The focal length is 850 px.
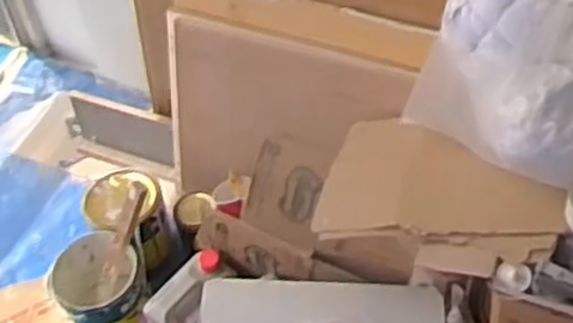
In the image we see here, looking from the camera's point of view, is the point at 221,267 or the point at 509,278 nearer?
the point at 509,278

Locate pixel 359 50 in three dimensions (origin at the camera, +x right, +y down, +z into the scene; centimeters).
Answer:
(14.2, -21.6, 164.6)

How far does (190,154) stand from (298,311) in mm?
576

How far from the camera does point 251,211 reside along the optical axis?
179.4 centimetres

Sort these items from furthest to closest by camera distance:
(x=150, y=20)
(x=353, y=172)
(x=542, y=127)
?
(x=150, y=20)
(x=353, y=172)
(x=542, y=127)

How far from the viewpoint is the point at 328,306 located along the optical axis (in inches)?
56.33

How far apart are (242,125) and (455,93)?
0.56 meters

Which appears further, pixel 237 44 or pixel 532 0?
pixel 237 44

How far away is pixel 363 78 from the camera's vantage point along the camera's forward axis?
1.68 m

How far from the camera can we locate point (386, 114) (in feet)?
5.55

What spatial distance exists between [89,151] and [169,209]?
1.210 ft

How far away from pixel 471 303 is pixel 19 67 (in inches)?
54.83

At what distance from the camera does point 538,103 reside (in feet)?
3.68

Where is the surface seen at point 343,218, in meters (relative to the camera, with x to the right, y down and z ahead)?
(0.097, 0.094, 1.439)

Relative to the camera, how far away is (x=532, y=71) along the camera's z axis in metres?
1.16

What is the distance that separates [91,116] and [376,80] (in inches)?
30.83

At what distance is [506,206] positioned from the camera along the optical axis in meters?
1.34

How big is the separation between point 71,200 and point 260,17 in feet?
2.16

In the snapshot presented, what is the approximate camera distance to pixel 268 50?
66.27 inches

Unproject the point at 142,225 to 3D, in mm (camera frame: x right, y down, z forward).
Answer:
(-286, 126, 1716)

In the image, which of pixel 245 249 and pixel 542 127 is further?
pixel 245 249

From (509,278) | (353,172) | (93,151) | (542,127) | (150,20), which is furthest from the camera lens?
(93,151)

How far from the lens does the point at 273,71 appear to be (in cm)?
170.5
